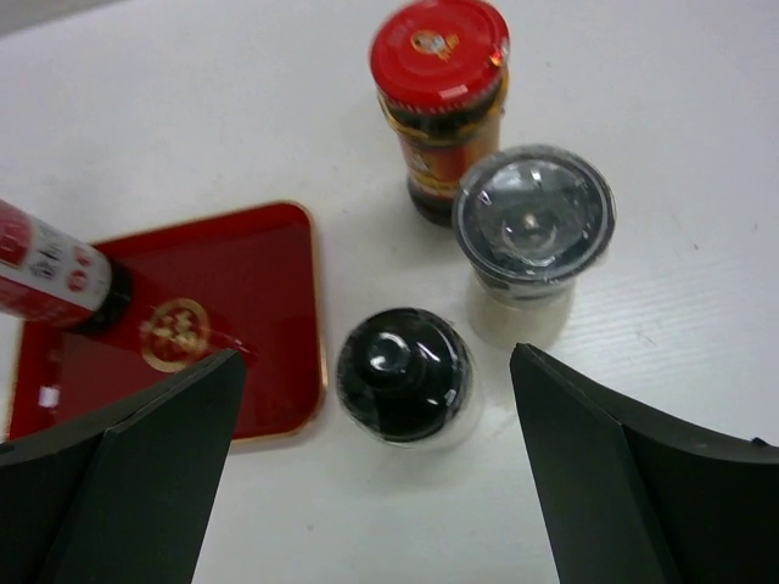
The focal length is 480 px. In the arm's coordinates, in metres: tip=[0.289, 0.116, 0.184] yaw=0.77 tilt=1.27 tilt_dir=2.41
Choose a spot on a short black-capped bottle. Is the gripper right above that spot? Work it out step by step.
Short black-capped bottle: pixel (404, 374)
Spot straight below the gripper: (401, 382)
Error right in the picture ≈ 0.001 m
Error up in the picture ≈ 0.003 m
Picture right, in the arm's axes = (cos(yaw), sin(yaw)) = (cos(0.77), sin(0.77)) = (0.718, 0.696)
Picture up, in the arm's axes = (-sin(yaw), cos(yaw)) = (-0.696, 0.718)
Move = error right · picture right + error up · picture up = 0.001 · (0.718, 0.696) + 0.003 · (-0.696, 0.718) = (-0.001, 0.003) m
New position = tip + move = (0.289, 0.116) + (-0.001, 0.003) = (0.288, 0.119) m
Distance to move = √((-0.001)² + 0.003²) = 0.003 m
Lined up (within 0.02 m)? 0.003 < 0.02, so yes
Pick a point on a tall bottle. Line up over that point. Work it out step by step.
Tall bottle: pixel (57, 282)
Spot straight below the gripper: (401, 382)
Error right in the picture ≈ -0.233 m
Error up in the picture ≈ 0.088 m
Picture right, in the arm's axes = (cos(yaw), sin(yaw)) = (cos(0.77), sin(0.77)) = (0.718, 0.696)
Picture up, in the arm's axes = (-sin(yaw), cos(yaw)) = (-0.696, 0.718)
Move = error right · picture right + error up · picture up = -0.233 · (0.718, 0.696) + 0.088 · (-0.696, 0.718) = (-0.229, -0.099) m
New position = tip + move = (0.289, 0.116) + (-0.229, -0.099) = (0.060, 0.017) m
Distance to move = √((-0.229)² + (-0.099)²) = 0.249 m
Already lined up (within 0.02 m)? 0.249 ≥ 0.02, so no
